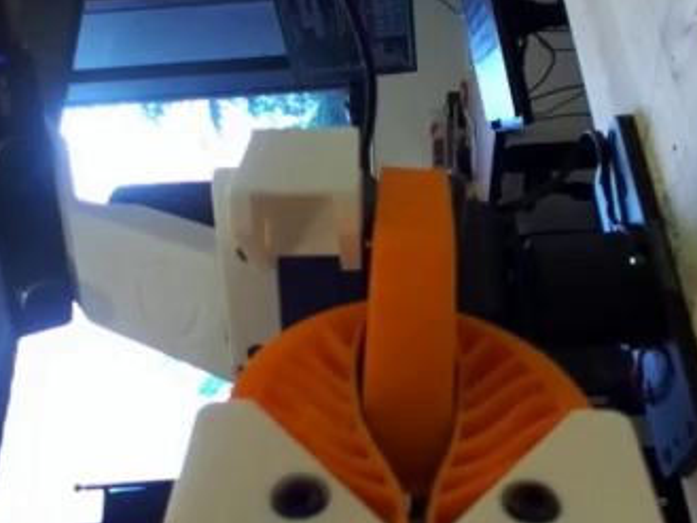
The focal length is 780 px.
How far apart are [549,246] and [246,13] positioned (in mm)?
3786

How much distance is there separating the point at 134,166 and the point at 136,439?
1572 millimetres

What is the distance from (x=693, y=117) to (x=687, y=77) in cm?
2.0

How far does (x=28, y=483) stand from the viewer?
2.712m

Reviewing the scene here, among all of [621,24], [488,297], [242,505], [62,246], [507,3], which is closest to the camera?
[242,505]

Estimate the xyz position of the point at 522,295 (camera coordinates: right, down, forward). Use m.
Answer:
(0.093, 0.018, 0.410)

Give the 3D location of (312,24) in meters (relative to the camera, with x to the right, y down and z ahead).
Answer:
(-0.105, -0.706, 2.336)

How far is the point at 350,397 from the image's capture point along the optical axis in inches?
6.23

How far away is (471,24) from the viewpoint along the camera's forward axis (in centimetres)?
123.1

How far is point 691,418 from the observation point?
1.159ft

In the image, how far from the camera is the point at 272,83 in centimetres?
384.5

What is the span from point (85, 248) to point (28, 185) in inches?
1.30

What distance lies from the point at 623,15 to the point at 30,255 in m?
0.352

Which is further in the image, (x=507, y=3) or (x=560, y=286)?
(x=507, y=3)

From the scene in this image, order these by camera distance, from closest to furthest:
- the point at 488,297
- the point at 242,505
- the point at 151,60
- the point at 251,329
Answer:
1. the point at 242,505
2. the point at 251,329
3. the point at 488,297
4. the point at 151,60

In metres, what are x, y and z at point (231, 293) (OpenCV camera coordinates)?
(-0.040, 0.011, 0.269)

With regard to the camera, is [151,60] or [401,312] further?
[151,60]

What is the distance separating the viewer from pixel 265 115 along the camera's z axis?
3864 millimetres

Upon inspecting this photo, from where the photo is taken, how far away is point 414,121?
118.28 inches

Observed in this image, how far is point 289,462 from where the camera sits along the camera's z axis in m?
0.135

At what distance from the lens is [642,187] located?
41.6cm

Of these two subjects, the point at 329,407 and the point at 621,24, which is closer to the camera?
the point at 329,407

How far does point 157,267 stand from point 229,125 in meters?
3.650
